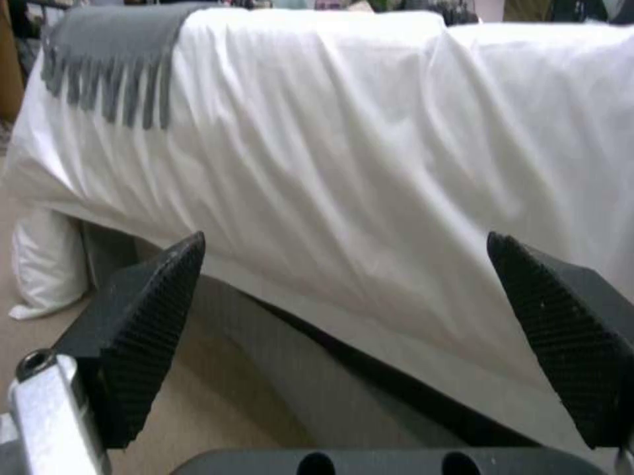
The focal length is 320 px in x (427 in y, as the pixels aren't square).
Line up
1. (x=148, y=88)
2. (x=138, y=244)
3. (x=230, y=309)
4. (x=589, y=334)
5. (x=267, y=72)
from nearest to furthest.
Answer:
(x=589, y=334) → (x=267, y=72) → (x=148, y=88) → (x=230, y=309) → (x=138, y=244)

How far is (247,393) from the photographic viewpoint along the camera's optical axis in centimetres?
67.2

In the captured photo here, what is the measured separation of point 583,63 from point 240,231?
1.205 ft

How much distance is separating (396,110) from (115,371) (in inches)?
11.70

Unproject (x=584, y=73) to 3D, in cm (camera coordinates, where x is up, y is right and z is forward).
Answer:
(9.5, 20.6, 25.3)

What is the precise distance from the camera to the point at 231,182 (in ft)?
1.376

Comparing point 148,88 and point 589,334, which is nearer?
point 589,334

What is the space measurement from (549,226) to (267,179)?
280 mm

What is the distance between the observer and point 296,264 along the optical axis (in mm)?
383

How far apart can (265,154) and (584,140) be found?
0.300m

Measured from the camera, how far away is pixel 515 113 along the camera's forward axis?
271mm

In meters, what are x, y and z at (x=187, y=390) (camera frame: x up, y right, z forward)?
(-0.239, -0.274, 0.661)

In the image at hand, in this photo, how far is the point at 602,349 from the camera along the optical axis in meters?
0.073

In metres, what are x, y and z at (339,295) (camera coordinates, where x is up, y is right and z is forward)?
(-0.049, 0.022, 0.359)

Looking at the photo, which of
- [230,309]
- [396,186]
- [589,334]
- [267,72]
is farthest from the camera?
[230,309]

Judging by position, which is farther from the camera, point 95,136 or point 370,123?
point 95,136

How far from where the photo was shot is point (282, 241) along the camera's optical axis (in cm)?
38.8

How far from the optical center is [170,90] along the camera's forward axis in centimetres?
47.2

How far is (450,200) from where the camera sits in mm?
291

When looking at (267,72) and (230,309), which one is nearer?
(267,72)

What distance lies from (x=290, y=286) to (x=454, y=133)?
0.226 meters

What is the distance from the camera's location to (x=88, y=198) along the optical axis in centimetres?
67.3

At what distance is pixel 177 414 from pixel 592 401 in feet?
2.230
